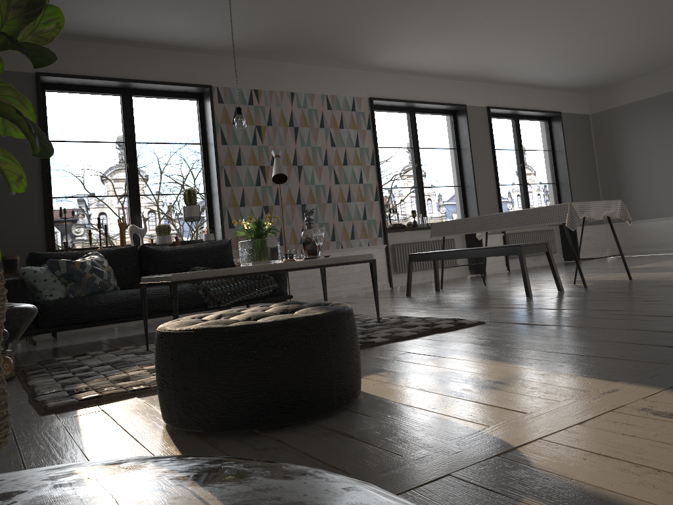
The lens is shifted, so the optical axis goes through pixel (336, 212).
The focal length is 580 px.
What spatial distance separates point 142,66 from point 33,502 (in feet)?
22.0

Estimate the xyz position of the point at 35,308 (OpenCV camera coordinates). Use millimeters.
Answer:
(-1747, 556, 3372)

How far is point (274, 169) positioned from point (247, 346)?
430 centimetres

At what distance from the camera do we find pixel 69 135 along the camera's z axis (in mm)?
34857

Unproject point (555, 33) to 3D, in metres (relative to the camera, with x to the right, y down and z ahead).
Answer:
(2.74, -2.24, 7.28)

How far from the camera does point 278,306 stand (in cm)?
233

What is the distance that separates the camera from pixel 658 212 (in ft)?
31.9

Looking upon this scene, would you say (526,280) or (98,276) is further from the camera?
(526,280)

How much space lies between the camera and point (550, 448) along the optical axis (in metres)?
1.42

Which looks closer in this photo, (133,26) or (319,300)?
(133,26)

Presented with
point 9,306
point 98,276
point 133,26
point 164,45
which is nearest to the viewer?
point 9,306

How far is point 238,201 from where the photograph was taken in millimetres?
6799

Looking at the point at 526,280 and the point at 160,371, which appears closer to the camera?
the point at 160,371

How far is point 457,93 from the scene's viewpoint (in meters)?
8.93

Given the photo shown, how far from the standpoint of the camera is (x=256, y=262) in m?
3.92

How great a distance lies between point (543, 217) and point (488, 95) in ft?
14.0

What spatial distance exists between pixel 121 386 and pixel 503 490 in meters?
2.00

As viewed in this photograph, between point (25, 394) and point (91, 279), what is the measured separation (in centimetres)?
175

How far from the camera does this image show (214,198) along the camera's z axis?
22.1 feet

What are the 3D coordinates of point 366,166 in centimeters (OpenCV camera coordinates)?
(40, -62, 784)

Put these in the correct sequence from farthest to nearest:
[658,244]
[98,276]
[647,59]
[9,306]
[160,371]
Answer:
[658,244], [647,59], [98,276], [9,306], [160,371]

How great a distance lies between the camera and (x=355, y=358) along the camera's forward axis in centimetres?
202

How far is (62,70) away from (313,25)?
2632 millimetres
